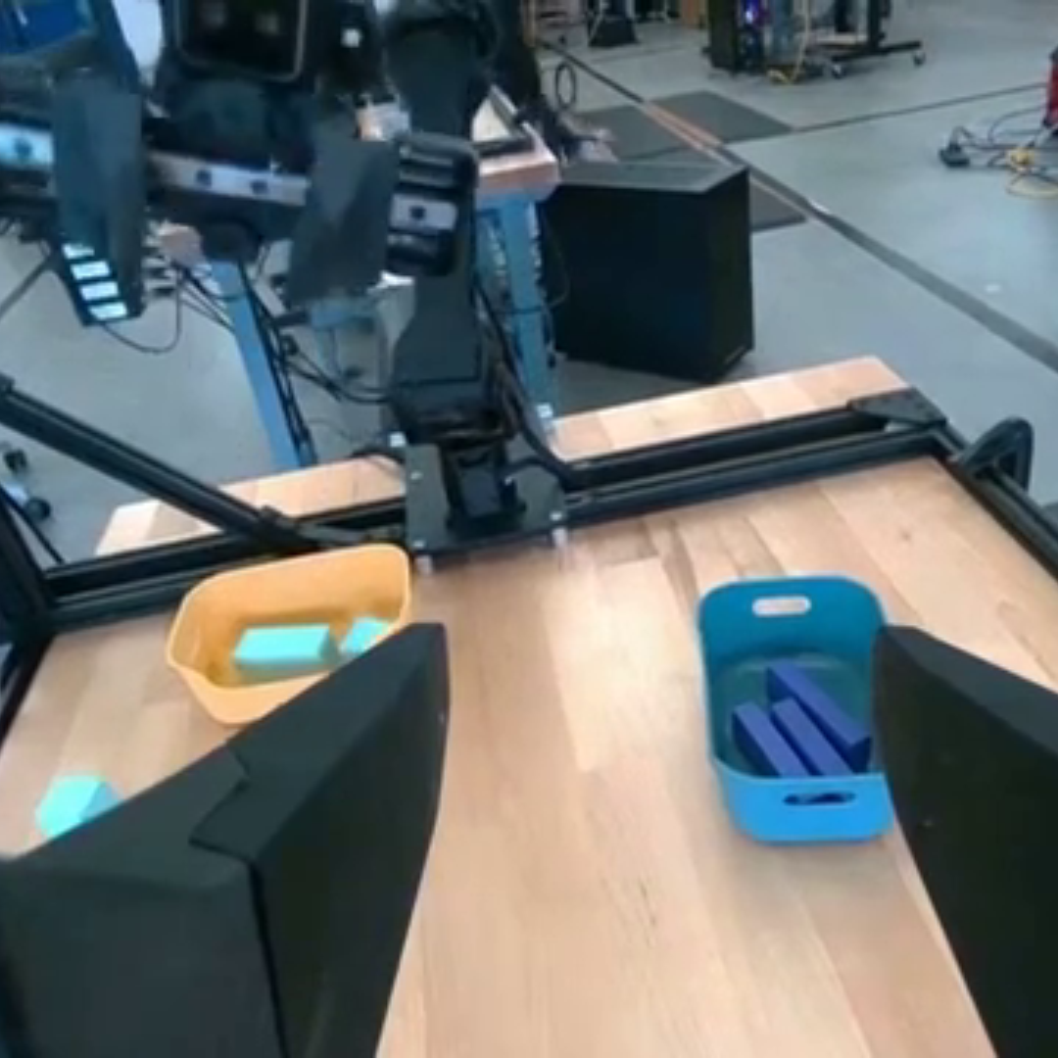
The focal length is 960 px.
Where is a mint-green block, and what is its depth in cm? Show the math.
Location: (77, 797)
Endpoints: (35, 819), (103, 784)
Span in pixels = sqrt((103 - 35)^2 + (819 - 784)^2) = 76 px
True span: about 4.4 cm
Depth = focal length * true span / span in pixels = 960 * 4.4 / 76 = 55.6 cm
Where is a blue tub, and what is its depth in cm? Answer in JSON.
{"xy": [803, 618], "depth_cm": 57.9}
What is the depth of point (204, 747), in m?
0.61
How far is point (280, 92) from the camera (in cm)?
36.5
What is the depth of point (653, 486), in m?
0.76
